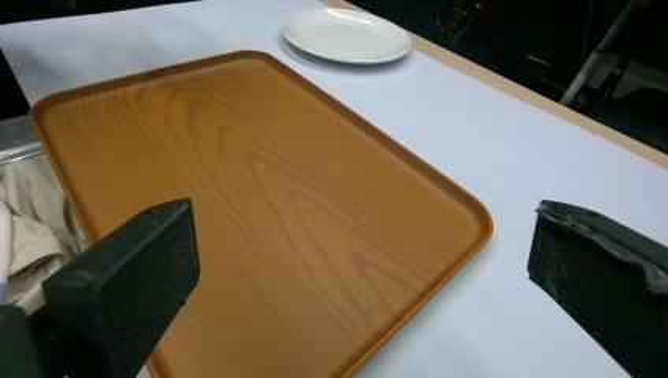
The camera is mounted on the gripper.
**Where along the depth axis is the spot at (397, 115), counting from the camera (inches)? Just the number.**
16.0

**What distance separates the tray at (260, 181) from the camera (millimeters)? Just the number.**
300

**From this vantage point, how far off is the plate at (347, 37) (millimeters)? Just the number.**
543

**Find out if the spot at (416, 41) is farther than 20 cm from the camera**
yes

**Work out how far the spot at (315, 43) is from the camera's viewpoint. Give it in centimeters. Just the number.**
51.6

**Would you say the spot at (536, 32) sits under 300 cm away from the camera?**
yes

